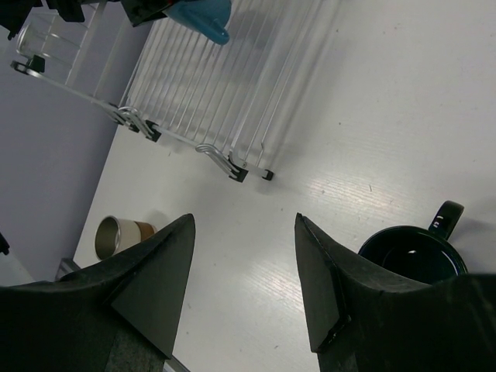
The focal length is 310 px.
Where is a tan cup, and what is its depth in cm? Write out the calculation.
Pixel: (118, 234)
Endpoints: (94, 243), (141, 221)
Apparent size = sqrt((141 - 94)^2 + (243 - 221)^2) = 52 px
Real size ≈ 8.7 cm
Depth = focal length * real size / apparent size = 310 * 8.7 / 52 = 51.9 cm
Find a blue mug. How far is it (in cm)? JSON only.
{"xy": [204, 15], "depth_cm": 44.7}
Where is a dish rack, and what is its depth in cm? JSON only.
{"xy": [202, 93], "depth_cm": 57.4}
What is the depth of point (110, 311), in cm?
6.5
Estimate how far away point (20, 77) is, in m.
0.591
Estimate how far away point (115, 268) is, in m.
0.082
